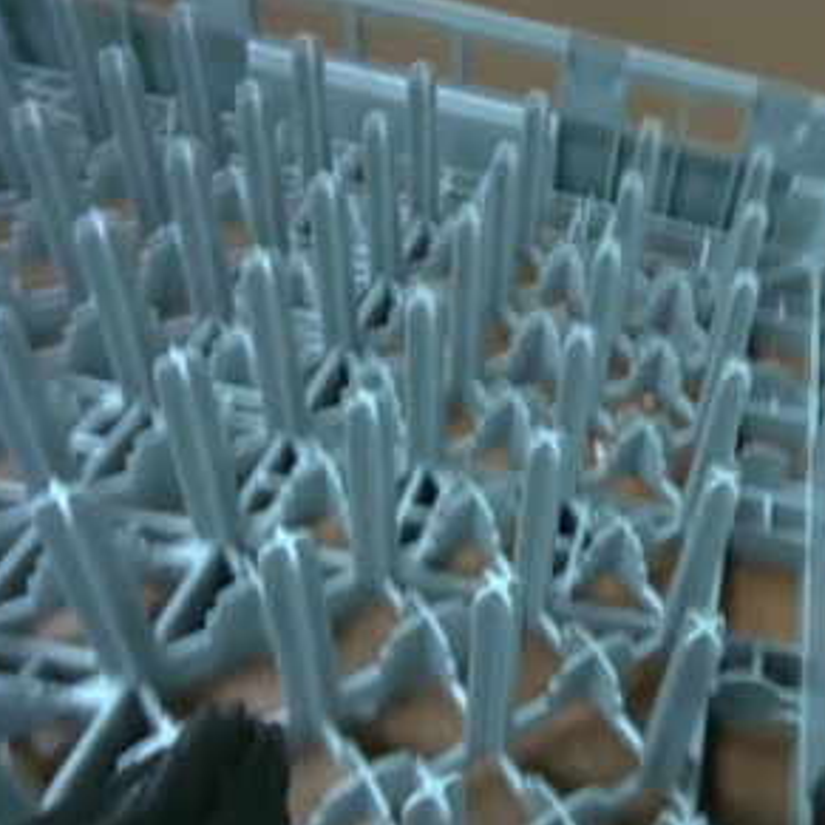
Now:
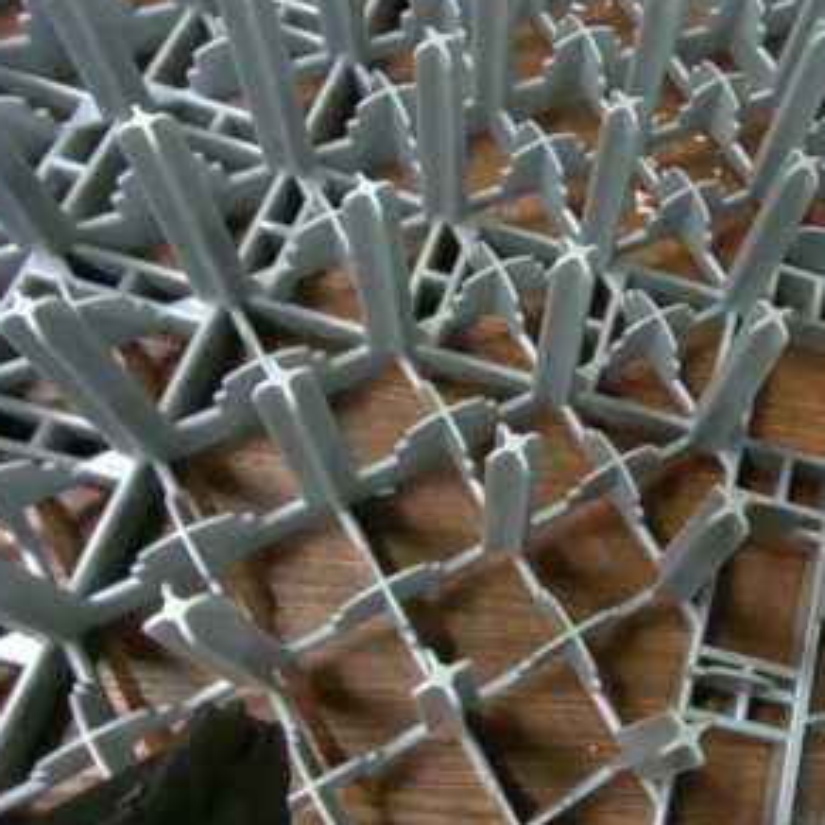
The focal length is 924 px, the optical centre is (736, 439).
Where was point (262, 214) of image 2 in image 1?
[261, 467]
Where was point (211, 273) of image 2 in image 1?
[213, 510]
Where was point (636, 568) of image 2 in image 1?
[620, 765]
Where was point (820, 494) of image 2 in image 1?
[794, 684]
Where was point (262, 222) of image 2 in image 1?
[260, 474]
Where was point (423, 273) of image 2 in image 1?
[407, 508]
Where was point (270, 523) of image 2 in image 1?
hidden
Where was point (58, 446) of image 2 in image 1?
[46, 675]
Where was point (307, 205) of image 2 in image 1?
[302, 460]
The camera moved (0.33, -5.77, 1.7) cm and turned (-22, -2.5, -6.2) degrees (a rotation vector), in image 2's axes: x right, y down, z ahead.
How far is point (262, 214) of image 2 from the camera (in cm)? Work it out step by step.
Match in image 1: (261, 467)
Lens distortion: small
With the camera's turn undone = (261, 467) rotated by (22, 2.5, 6.2) degrees = (297, 48)
Disparity in y = 48 - 214 = -166 px
Pixels from centre = 48 - 439 = -391 px
Depth = (focal length * move down - pixels from centre * move ahead) / disparity = (924 * (-5.77) - (-391) * 1.7) / (-166) = (-5331.48 - (-664.7)) / (-166) = -4666.78 / (-166) = 28.1 cm
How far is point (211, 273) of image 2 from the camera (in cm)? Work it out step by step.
Match in image 1: (213, 510)
Lens distortion: small
With the camera's turn undone = (213, 510) rotated by (22, 2.5, 6.2) degrees = (252, 91)
Disparity in y = 91 - 273 = -182 px
Pixels from centre = 91 - 439 = -348 px
Depth = (focal length * move down - pixels from centre * move ahead) / disparity = (924 * (-5.77) - (-348) * 1.7) / (-182) = (-5331.48 - (-591.6)) / (-182) = -4739.88 / (-182) = 26.0 cm
